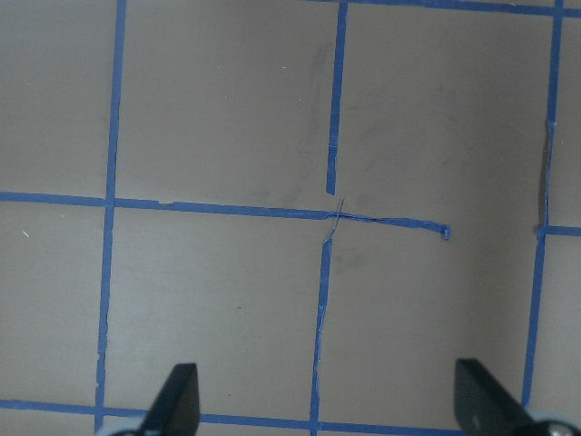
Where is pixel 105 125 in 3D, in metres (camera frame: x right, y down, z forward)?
(-0.203, -0.102, 0.458)

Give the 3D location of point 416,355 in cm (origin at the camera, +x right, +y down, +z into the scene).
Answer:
(13.8, 15.1, 46.7)

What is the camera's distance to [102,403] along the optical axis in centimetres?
47.2

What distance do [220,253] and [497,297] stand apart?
0.31 meters

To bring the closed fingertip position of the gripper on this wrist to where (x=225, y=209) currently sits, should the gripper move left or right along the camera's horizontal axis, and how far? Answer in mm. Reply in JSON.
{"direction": "left", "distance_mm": 85}

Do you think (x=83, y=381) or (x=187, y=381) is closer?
(x=187, y=381)

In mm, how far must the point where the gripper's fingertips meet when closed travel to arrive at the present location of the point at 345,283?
308

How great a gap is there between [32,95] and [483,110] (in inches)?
19.30

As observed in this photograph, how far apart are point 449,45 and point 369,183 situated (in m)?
0.17

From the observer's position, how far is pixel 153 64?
1.493 ft

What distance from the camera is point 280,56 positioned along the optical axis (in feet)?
1.49

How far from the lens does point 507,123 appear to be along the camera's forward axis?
1.491ft

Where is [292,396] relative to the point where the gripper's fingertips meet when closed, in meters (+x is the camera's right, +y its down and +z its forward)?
(-0.011, 0.140, 0.310)

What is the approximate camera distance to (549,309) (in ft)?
1.52

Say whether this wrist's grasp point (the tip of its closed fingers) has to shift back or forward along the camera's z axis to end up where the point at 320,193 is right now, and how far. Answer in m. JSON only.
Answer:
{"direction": "forward", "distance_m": 0.300}

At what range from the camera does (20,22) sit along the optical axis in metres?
0.46

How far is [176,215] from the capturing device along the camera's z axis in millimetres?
462

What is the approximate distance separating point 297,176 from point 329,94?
0.10 meters

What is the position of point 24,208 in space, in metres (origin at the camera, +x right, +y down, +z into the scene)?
(-0.295, -0.012, 0.463)

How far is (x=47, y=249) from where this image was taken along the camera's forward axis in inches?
18.29

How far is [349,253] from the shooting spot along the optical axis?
0.46 metres

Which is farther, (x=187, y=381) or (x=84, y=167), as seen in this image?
(x=84, y=167)

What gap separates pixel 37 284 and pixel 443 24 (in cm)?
52.7

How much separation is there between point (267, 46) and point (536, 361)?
1.493 feet
